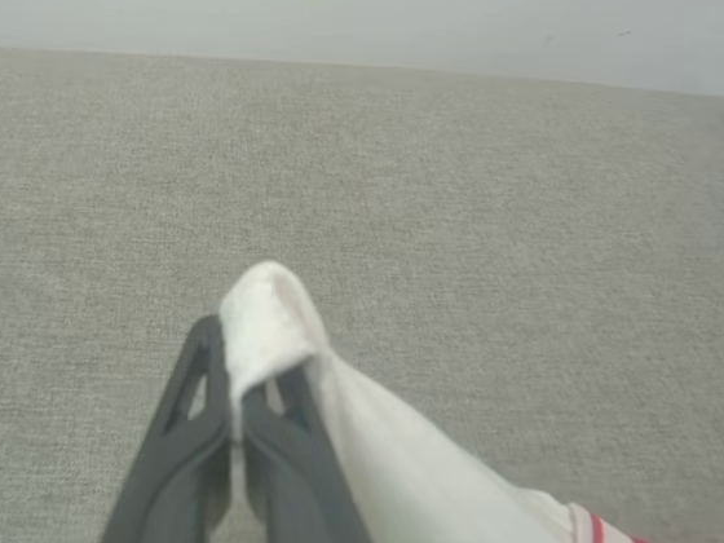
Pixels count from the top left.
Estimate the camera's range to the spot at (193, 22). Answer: The camera is 55.3 centimetres from the spot at (193, 22).
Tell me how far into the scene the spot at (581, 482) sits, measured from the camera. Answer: Its depth is about 20.0 centimetres.
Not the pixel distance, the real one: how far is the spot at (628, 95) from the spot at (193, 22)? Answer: approx 35.8 centimetres
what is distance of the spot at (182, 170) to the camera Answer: I'd say 28.2 centimetres.
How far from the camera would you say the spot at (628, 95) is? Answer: About 43.7 centimetres.
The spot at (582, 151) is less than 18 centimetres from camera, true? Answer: no
